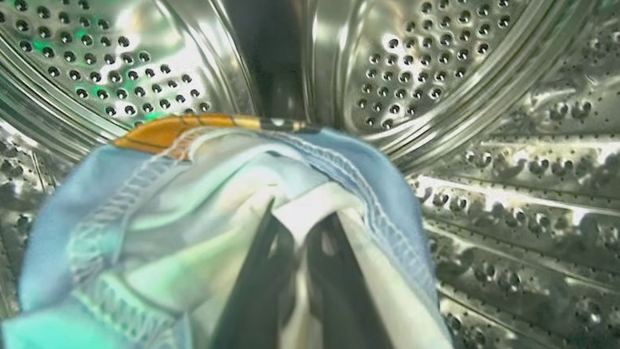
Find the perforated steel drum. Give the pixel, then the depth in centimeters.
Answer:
(600, 97), 27.1 centimeters

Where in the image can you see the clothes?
(136, 240)

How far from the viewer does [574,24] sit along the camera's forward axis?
282 millimetres

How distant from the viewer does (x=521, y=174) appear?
30.8 cm

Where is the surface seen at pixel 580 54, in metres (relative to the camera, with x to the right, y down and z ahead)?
(0.202, -0.090, 0.283)

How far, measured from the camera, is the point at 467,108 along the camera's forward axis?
33.4 cm

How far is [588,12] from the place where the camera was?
27.5cm

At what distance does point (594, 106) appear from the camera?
274mm

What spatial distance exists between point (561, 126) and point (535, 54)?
0.060 m

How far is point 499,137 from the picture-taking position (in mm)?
328

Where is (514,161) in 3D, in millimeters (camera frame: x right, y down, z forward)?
(163, -10, 314)

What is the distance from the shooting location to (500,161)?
12.61 inches

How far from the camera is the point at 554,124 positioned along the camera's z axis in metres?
0.297
